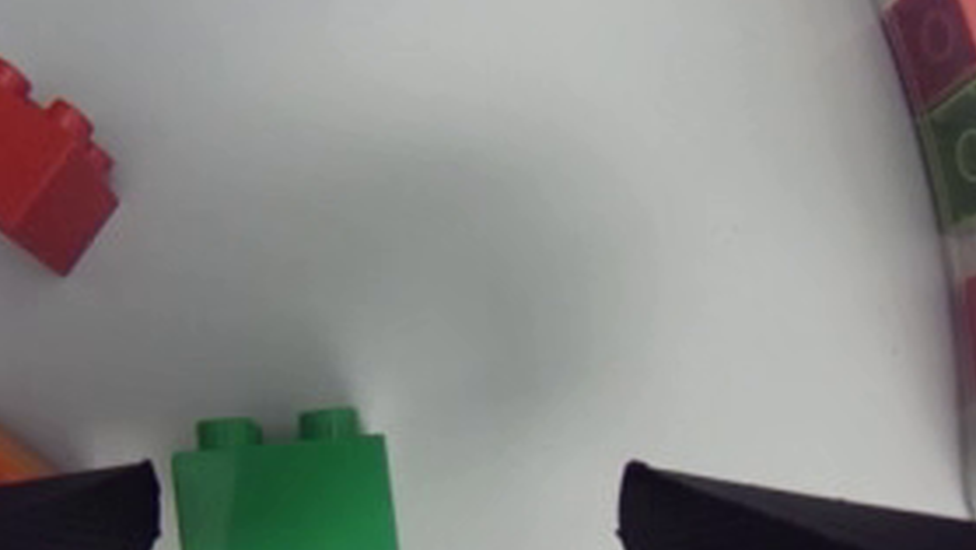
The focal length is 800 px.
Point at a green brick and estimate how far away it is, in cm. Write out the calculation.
Pixel: (278, 499)
Endpoints: (176, 503), (388, 482)
Size in the image = sqrt((388 - 176)^2 + (503 - 482)^2) = 213 px
Physical size: about 3.1 cm
Depth = focal length * physical size / size in the image = 800 * 3.1 / 213 = 11.6 cm
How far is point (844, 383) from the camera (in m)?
0.159
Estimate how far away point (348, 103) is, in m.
0.160
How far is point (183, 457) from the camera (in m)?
0.110
